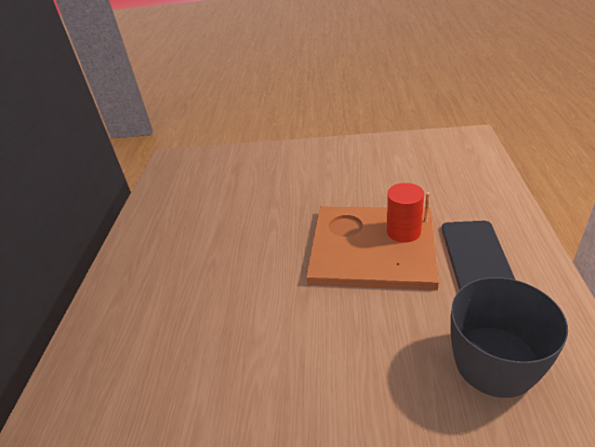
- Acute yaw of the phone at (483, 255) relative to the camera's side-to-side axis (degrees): 87
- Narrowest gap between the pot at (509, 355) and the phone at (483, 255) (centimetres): 4.3
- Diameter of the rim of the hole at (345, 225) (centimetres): 5.0
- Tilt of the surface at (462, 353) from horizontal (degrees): 83
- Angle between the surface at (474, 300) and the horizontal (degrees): 84
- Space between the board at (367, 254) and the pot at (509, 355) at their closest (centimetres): 6.8
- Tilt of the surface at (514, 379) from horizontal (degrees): 83
